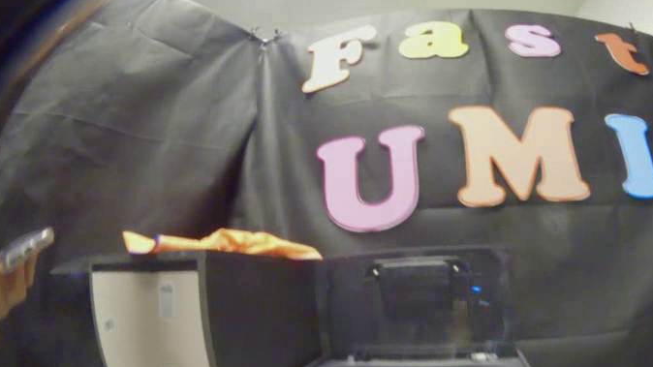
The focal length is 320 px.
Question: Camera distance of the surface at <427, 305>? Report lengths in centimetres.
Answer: The depth is 48.4 cm.

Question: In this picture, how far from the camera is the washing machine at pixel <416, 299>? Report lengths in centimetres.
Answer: 49.1 cm, roughly.

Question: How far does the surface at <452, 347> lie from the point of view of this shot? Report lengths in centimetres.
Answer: The depth is 44.3 cm.

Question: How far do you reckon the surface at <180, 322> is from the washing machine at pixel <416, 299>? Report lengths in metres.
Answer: Looks like 0.384 m.

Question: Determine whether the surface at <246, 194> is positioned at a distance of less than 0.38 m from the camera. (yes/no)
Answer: no

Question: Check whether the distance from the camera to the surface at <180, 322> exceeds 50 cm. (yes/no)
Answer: no

